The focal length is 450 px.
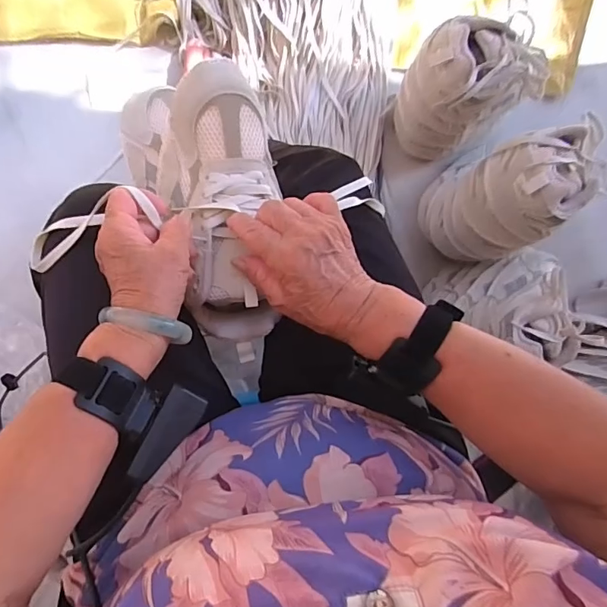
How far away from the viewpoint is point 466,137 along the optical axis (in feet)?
2.654

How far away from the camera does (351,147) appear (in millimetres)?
804

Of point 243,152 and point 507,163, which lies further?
point 507,163

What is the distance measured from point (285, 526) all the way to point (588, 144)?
25.34 inches

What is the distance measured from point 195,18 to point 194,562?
2.683ft

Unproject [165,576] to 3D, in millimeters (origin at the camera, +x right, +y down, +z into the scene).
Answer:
(-67, 133, 206)

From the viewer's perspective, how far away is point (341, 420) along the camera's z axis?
35.1cm

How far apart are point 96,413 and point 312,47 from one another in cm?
71.2

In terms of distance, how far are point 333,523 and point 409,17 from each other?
0.932 m

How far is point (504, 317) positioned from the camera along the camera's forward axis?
2.093 ft

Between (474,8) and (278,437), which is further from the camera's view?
(474,8)

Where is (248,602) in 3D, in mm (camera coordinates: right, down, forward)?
(-25, 135, 194)

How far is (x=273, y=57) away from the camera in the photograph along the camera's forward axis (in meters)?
0.772

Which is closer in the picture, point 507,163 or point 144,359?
point 144,359

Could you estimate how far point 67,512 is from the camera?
0.247m

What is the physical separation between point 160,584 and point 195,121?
12.87 inches

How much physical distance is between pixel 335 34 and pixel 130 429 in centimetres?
73.8

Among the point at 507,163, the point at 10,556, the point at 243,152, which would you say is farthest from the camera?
the point at 507,163

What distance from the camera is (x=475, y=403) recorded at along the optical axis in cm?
30.6

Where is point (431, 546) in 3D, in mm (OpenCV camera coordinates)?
(60, 117, 216)

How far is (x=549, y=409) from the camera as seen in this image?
11.26 inches

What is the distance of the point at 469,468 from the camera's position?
0.405 m

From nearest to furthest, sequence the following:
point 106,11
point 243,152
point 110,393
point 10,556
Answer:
point 10,556 → point 110,393 → point 243,152 → point 106,11
